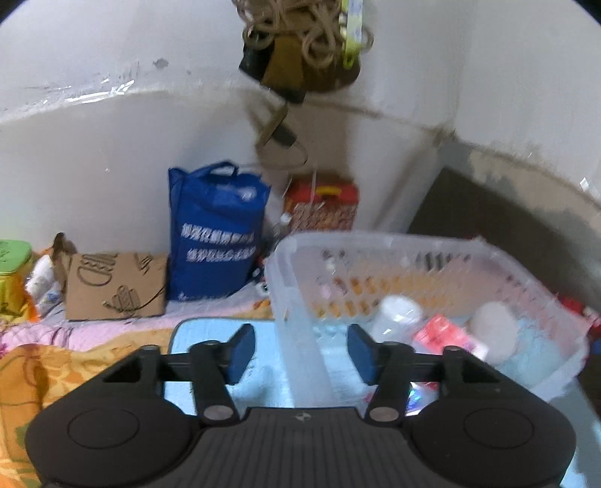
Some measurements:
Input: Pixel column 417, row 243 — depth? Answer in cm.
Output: 26.3
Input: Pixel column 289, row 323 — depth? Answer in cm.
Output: 14.8
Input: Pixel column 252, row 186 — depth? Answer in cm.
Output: 71.6
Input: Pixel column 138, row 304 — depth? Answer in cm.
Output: 65.1
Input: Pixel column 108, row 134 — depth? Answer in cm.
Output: 51.2
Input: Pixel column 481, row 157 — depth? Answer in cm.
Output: 94.8
